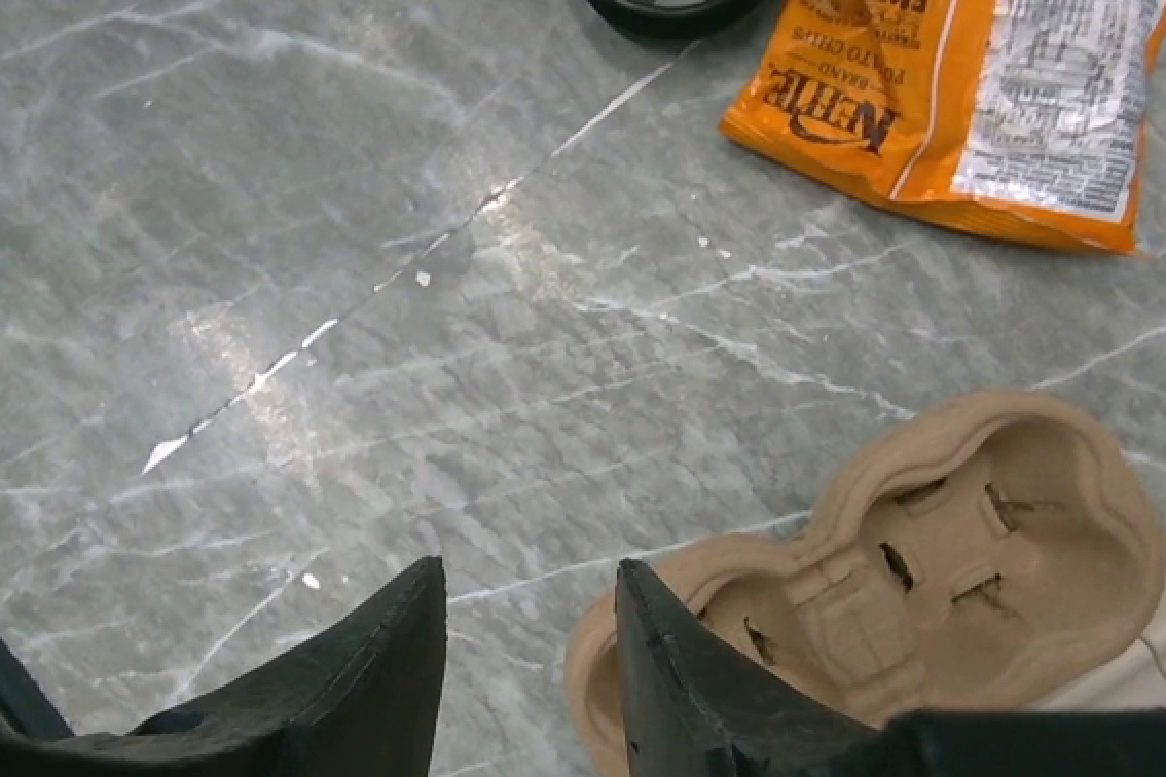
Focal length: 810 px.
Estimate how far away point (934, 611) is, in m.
0.32
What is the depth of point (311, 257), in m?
0.35
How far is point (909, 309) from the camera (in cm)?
34.5
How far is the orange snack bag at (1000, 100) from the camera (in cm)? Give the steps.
Real size ≈ 14.4 cm
Endpoints: (762, 65), (1144, 122)
Size in pixels = sqrt((1144 - 762)^2 + (122 - 65)^2) = 386 px
Depth = focal length * real size / size in pixels = 810 * 14.4 / 386 = 30.2 cm
